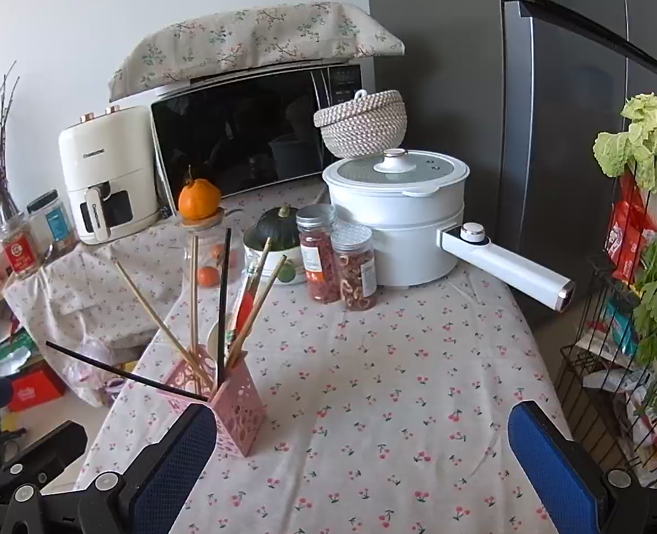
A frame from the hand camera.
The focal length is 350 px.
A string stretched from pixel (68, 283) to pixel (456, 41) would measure 102.6 cm.
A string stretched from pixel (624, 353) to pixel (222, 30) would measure 85.8 cm.
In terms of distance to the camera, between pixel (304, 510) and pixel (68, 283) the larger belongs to pixel (68, 283).
